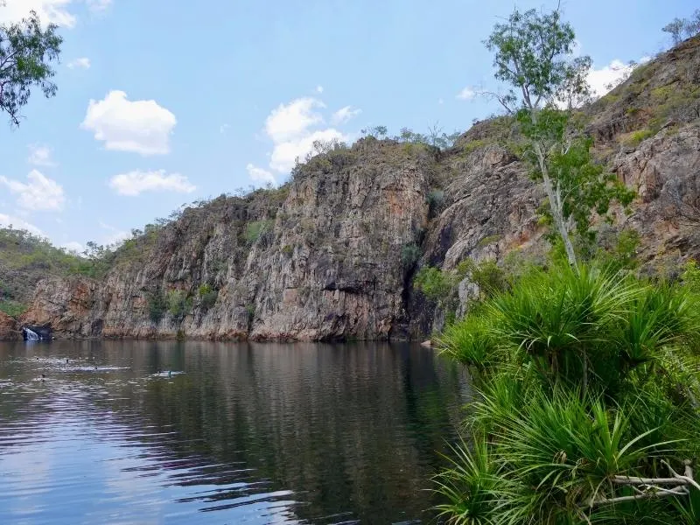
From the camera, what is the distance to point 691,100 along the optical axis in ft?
231

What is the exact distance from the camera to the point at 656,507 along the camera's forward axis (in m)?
8.50

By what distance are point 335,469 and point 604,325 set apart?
38.0 feet

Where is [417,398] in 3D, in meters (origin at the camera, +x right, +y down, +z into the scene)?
(4.09, 8.20, 33.28)

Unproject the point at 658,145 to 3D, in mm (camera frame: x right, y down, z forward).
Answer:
(35906, -13598, 64312)

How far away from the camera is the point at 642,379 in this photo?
11023mm

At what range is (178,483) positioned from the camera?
686 inches

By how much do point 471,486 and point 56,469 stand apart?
15925mm

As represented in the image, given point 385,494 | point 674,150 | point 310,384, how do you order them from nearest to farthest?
point 385,494
point 310,384
point 674,150

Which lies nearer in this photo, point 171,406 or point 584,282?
point 584,282

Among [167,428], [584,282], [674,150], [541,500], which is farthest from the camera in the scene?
[674,150]

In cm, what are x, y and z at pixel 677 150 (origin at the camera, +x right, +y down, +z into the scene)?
(3551, -1209, 5988)

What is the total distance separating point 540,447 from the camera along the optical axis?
860cm

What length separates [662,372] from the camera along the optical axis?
35.9 ft

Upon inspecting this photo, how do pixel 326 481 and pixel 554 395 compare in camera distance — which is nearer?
pixel 554 395

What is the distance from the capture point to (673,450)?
8398mm

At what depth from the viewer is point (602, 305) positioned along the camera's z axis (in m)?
10.1

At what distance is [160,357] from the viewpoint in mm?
72062

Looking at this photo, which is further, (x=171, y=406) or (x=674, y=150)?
(x=674, y=150)

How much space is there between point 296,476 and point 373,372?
3148 cm

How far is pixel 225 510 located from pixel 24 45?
53.9 feet

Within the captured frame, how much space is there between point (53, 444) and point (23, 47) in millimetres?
15492

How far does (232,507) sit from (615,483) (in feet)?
35.2
